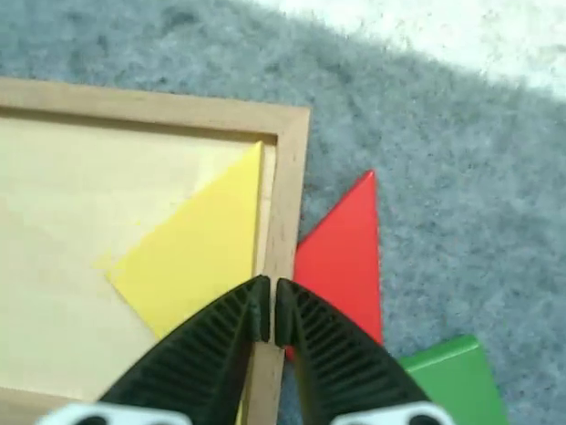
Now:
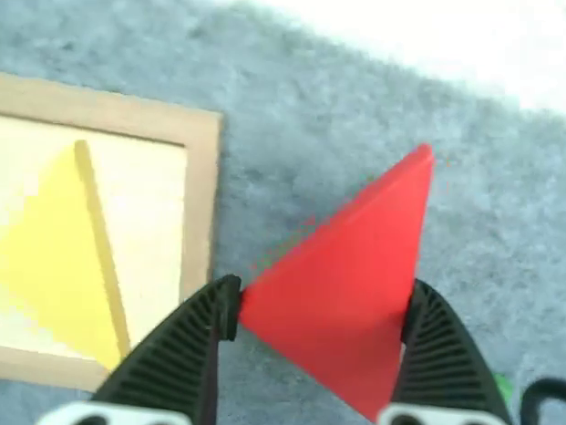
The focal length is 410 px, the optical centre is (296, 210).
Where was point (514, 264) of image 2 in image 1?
[560, 268]
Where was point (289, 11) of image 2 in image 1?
[342, 50]
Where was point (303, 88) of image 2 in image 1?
[354, 110]
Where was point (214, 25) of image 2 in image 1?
[282, 61]
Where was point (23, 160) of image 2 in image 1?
[103, 177]
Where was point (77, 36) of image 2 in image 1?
[167, 73]
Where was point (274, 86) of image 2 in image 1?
[330, 108]
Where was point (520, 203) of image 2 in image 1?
[554, 206]
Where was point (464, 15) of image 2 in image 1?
[480, 49]
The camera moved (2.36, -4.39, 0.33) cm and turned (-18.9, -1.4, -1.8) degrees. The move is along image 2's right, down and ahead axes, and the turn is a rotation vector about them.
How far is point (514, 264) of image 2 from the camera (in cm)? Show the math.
Same point in image 1: (560, 268)
Lens distortion: small
Corrected for the turn = (560, 268) rotated by (18.9, 1.4, 1.8) degrees = (576, 140)
Shift in y = 140 - 264 = -124 px
Pixels from centre = 140 - 210 = -70 px
Depth = (focal length × move down - pixels from centre × move ahead) / shift = (410 × (-4.39) - (-70) × 0.33) / (-124) = (-1799.9 - (-23.1)) / (-124) = -1776.8 / (-124) = 14.3 cm
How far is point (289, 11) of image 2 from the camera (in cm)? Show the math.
Same point in image 1: (342, 50)
Lens distortion: small
Corrected for the turn = (342, 50) rotated by (18.9, 1.4, 1.8) degrees = (372, -135)
Shift in y = -135 - 11 = -146 px
Pixels from centre = -135 - 210 = -345 px
Depth = (focal length × move down - pixels from centre × move ahead) / shift = (410 × (-4.39) - (-345) × 0.33) / (-146) = (-1799.9 - (-113.85)) / (-146) = -1686.05 / (-146) = 11.5 cm
